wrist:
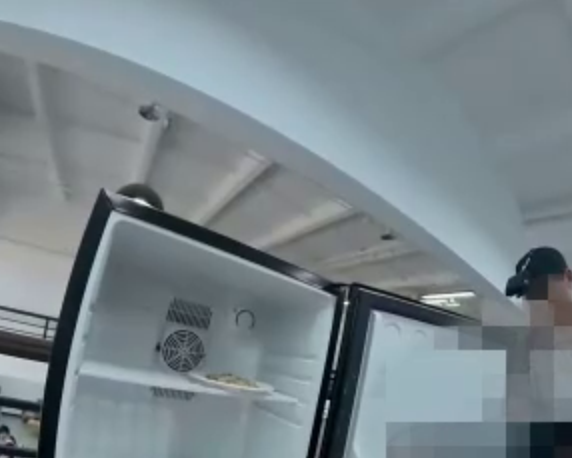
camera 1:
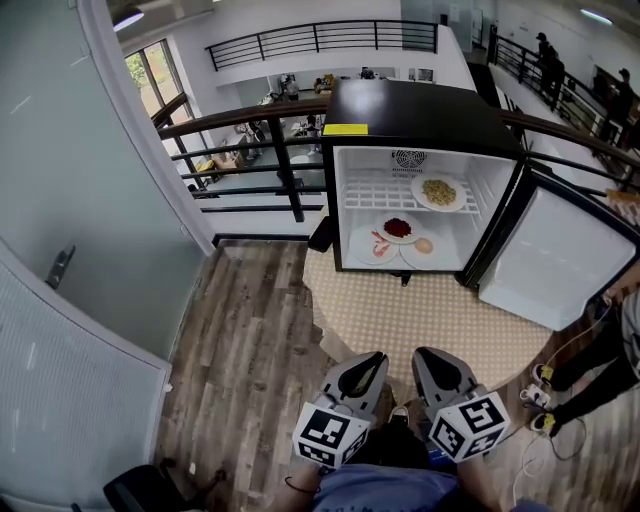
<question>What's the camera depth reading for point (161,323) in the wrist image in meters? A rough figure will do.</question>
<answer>0.5m</answer>
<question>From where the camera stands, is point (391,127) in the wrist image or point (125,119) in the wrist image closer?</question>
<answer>Point (391,127) in the wrist image</answer>
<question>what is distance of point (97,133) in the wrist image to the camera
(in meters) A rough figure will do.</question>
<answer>3.7m</answer>
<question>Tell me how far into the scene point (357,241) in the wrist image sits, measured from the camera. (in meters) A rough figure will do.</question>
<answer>4.7m</answer>
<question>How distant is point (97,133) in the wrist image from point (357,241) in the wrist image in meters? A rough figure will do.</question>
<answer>4.0m</answer>
